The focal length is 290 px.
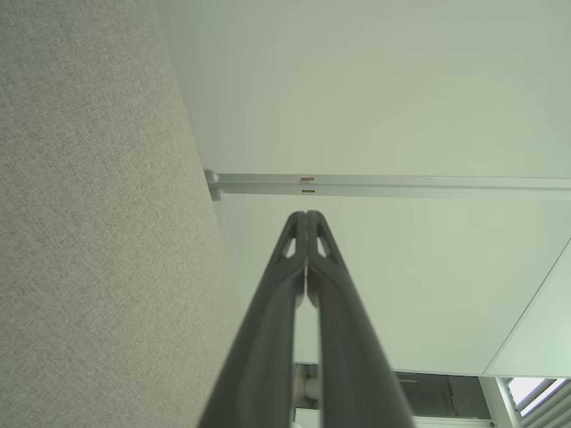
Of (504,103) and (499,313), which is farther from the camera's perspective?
(499,313)

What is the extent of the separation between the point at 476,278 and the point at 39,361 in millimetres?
822

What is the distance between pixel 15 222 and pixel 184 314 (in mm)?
230

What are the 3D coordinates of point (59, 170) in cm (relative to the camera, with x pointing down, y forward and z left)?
(-3.0, 19.5, 15.3)

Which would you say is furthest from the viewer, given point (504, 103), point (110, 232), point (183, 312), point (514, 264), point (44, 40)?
point (514, 264)

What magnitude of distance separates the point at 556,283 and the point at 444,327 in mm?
299

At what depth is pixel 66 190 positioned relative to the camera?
0.200 meters

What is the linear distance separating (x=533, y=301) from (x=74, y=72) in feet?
3.262

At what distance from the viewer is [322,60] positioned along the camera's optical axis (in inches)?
19.08

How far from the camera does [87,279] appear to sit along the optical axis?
0.219 meters

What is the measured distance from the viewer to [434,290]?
747 millimetres

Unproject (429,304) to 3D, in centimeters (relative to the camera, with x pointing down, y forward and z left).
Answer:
(24.8, 77.6, -39.4)

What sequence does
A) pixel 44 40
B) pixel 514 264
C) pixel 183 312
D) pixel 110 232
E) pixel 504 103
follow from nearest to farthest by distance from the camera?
pixel 44 40, pixel 110 232, pixel 183 312, pixel 504 103, pixel 514 264

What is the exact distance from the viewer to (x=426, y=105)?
492 mm

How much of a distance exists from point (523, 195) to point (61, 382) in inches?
28.62

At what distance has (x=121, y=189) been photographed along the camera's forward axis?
10.04 inches

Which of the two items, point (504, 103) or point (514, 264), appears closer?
point (504, 103)

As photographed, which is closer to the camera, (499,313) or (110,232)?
(110,232)

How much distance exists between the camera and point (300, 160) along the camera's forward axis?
0.602 metres

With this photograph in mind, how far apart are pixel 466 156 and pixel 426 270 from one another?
31.3 centimetres

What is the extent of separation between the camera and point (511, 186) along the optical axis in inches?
21.53

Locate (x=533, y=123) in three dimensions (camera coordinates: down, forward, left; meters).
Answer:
(-0.161, 0.481, -0.442)

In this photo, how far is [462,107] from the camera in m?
0.477
